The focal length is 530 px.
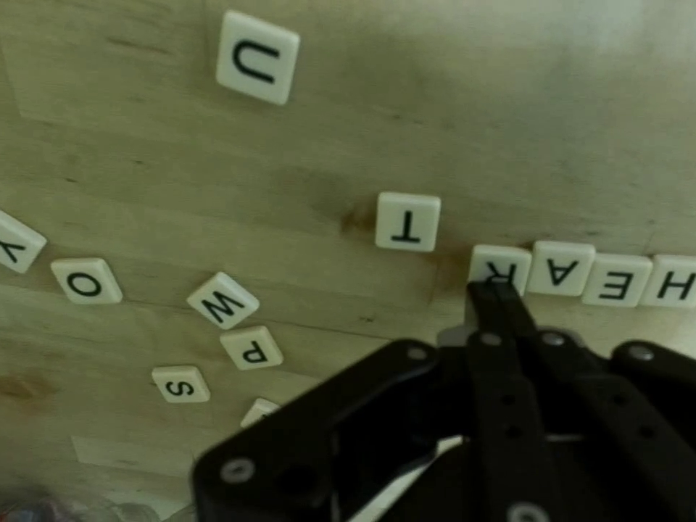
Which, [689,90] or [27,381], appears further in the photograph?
[27,381]

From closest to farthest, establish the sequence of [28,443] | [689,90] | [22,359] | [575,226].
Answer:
[689,90] → [575,226] → [22,359] → [28,443]

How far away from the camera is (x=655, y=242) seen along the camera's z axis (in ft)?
0.519

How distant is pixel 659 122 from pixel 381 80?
0.075m

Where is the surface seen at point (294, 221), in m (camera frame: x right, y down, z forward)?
(-0.017, -0.013, 0.172)

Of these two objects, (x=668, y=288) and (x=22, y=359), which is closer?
(x=668, y=288)

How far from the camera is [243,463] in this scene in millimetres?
88

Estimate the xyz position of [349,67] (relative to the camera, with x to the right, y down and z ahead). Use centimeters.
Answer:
(0.1, -5.1, 13.9)

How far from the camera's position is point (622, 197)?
0.150 meters

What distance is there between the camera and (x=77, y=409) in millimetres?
251

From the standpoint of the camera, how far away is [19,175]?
6.92 inches

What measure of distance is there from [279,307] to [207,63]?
87mm

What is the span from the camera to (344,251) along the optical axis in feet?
0.579

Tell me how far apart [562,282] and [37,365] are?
0.214m

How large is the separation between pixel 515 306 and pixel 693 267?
0.212ft

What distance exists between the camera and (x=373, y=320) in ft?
0.635

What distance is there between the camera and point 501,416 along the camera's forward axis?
90 millimetres
